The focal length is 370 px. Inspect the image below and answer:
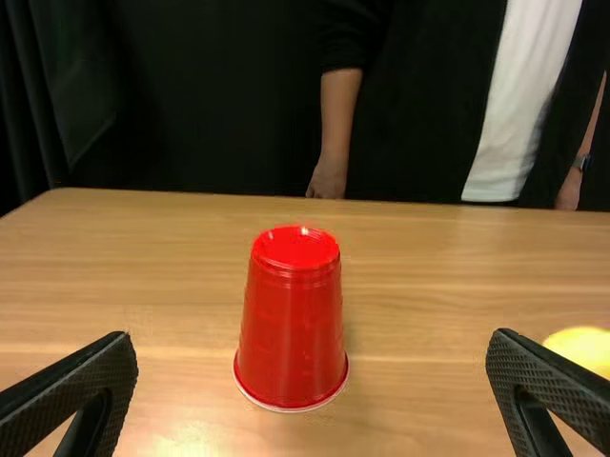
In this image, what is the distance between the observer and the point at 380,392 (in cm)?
28.8

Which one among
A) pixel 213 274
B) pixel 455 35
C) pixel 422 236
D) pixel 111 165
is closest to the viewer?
pixel 213 274

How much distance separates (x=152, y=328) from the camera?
33.6 cm

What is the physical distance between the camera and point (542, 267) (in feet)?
1.556

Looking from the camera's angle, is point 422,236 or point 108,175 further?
point 108,175

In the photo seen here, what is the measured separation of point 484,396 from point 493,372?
0.253 m

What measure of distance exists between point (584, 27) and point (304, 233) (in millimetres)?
659

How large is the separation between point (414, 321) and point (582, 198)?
1.973 feet

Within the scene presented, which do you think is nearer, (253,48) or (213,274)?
(213,274)

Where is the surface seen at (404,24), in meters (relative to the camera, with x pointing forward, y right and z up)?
(0.620, 0.161, 0.340)

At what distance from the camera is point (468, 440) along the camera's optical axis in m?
0.256

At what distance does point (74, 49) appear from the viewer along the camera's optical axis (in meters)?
0.621

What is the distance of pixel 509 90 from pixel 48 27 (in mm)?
774

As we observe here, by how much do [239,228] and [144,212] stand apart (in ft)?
0.492

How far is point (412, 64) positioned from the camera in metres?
0.626

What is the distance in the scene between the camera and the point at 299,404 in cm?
26.9

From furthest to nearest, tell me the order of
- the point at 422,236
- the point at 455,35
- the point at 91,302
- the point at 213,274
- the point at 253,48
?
1. the point at 253,48
2. the point at 455,35
3. the point at 422,236
4. the point at 213,274
5. the point at 91,302

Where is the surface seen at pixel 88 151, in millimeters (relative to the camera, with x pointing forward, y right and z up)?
(690, -411, 140)

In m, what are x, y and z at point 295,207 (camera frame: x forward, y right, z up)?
(0.598, -0.020, 0.032)

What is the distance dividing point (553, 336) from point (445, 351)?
8.7cm

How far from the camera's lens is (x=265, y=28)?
640mm

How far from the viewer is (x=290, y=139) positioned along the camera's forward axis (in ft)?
2.360
